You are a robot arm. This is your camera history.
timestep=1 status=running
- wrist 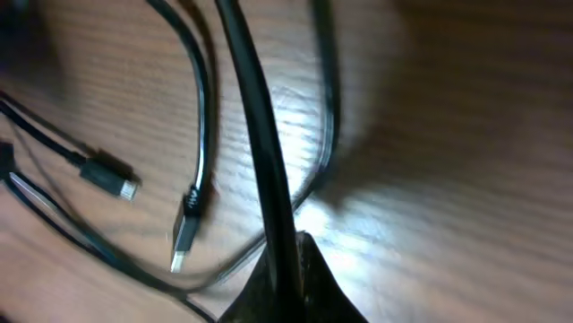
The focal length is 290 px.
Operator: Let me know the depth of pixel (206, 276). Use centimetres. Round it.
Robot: 15 centimetres
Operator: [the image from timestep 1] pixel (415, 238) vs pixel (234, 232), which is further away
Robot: pixel (234, 232)
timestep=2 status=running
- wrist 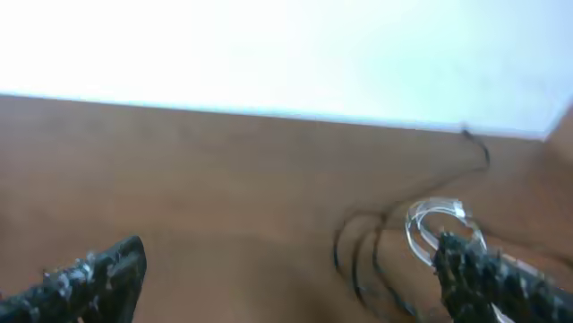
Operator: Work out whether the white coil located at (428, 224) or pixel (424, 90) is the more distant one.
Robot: pixel (424, 90)
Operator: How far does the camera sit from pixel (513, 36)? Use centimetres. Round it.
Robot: 55 centimetres
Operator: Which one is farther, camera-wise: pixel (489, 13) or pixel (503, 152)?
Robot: pixel (503, 152)
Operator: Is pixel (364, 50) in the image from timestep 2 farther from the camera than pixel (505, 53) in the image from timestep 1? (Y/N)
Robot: Y
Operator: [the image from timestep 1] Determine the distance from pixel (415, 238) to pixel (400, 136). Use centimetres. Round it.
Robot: 4 centimetres
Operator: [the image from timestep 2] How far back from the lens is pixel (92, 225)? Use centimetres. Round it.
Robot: 41 centimetres
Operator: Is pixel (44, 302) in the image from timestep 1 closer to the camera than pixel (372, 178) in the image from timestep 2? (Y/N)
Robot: Y
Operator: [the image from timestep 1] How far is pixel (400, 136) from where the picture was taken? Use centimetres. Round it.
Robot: 9 centimetres
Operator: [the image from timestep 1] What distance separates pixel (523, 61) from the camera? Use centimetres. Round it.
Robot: 7 centimetres
